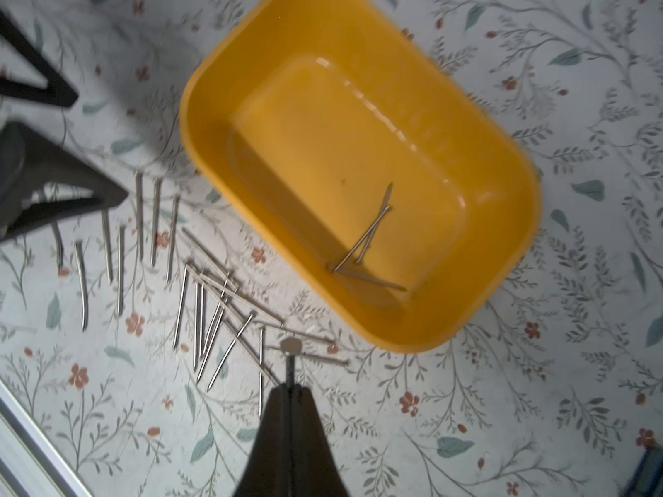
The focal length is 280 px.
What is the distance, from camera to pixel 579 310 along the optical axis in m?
0.289

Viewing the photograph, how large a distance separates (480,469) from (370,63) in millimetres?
343

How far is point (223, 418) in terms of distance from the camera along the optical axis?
23.2 cm

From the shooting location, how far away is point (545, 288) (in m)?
0.284

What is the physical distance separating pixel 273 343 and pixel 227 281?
0.065 meters

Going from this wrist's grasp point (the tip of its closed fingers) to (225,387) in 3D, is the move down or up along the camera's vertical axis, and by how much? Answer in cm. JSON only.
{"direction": "down", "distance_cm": 6.4}

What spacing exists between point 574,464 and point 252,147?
0.387m

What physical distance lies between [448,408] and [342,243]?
0.164 m

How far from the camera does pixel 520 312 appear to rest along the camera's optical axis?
10.99 inches

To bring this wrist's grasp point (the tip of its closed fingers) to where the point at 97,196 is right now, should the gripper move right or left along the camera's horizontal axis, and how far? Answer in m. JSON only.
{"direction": "left", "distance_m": 0.124}

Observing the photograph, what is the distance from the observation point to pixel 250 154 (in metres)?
0.244

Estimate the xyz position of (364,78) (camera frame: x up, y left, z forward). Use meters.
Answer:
(0.144, -0.028, 0.256)

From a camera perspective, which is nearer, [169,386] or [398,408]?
[169,386]

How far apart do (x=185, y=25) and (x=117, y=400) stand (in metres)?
0.322

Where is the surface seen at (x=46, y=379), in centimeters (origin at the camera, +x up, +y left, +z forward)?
(-10.5, 24.4, 20.9)

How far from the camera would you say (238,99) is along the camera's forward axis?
232 mm

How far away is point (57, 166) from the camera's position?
109 mm

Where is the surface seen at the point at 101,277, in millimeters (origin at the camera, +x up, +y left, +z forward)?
(-24, 203, 220)

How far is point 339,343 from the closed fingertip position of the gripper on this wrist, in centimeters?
15.9

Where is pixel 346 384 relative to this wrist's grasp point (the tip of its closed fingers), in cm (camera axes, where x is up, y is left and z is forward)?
(-6.2, -2.3, 15.5)

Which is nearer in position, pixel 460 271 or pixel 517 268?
pixel 460 271

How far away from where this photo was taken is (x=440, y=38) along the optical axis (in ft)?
0.921

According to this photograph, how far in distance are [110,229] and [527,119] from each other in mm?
397

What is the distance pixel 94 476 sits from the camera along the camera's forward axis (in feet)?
0.697
